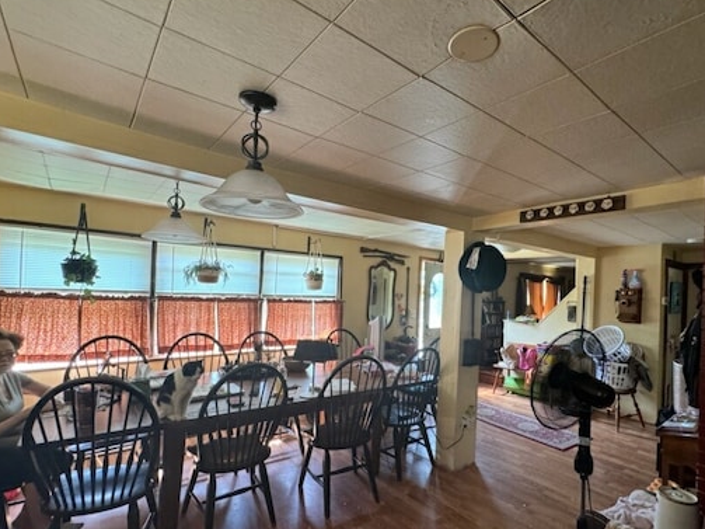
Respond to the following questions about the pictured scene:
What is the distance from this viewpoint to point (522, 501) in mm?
2548

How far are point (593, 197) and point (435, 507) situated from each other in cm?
245

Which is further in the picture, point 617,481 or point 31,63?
point 617,481

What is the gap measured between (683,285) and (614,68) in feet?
16.6

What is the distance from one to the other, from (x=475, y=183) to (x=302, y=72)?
1.43 meters

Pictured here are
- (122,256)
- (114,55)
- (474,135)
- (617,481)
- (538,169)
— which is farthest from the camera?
(122,256)

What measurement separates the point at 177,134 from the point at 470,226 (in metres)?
2.36

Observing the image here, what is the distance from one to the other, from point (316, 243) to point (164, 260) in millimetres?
1865

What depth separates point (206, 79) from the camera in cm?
152

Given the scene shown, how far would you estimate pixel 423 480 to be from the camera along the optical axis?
2910mm

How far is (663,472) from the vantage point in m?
2.48

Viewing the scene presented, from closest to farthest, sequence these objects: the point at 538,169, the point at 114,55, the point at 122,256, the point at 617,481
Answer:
the point at 114,55 → the point at 538,169 → the point at 617,481 → the point at 122,256

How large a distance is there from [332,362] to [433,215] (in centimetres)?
191

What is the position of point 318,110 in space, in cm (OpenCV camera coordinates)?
(-13, -65, 168)

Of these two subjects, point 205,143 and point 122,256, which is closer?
point 205,143

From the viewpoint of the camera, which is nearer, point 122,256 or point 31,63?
point 31,63

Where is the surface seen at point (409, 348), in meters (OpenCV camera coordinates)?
(0.93, 1.33, 5.75)

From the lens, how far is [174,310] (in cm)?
437

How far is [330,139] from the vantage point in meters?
1.96

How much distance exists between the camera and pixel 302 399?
259 cm

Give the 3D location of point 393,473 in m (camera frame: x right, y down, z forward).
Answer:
(0.35, 1.76, 3.02)

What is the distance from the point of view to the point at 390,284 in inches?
238

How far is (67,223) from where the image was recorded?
3896 mm
